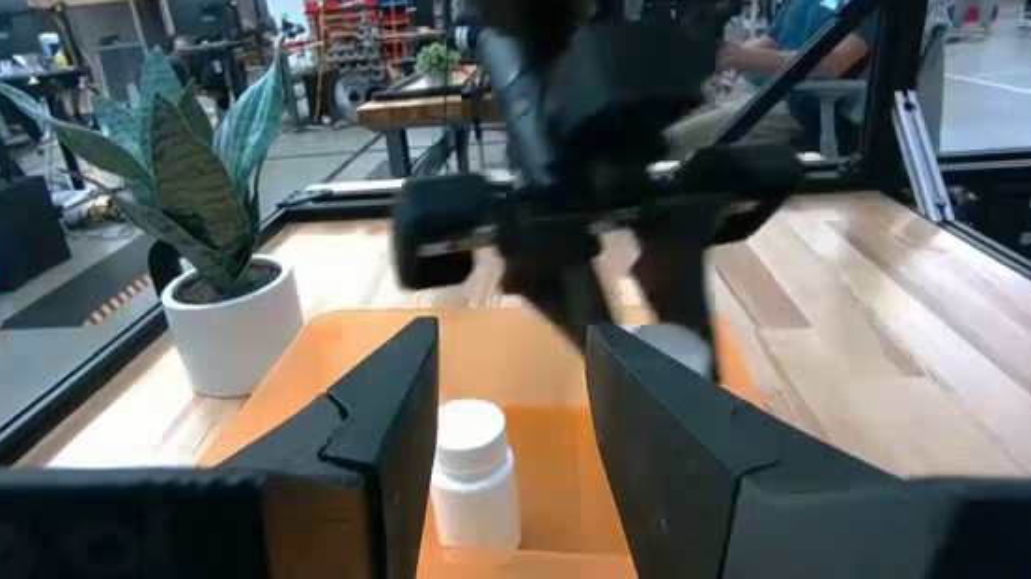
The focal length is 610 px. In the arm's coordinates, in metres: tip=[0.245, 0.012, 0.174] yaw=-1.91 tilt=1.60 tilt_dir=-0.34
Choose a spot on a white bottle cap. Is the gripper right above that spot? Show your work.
White bottle cap: pixel (471, 423)
Spot straight below the gripper: below the picture
Offset right in the picture ≈ -0.021 m
Offset up in the picture ≈ 0.143 m
Picture right, in the arm's axes = (cos(yaw), sin(yaw)) = (cos(-1.91), sin(-1.91)) = (-0.333, -0.943)
Picture up, in the arm's axes = (-sin(yaw), cos(yaw)) = (0.943, -0.333)
Move = offset right × picture right + offset up × picture up = -0.021 × (-0.333, -0.943) + 0.143 × (0.943, -0.333) = (0.142, -0.028) m
Target = tip + move = (0.245, 0.012) + (0.142, -0.028) = (0.387, -0.016) m
Distance to move = √(0.142² + (-0.028)²) = 0.145 m
Lined up (within 0.02 m)? 0.145 ≥ 0.02, so no
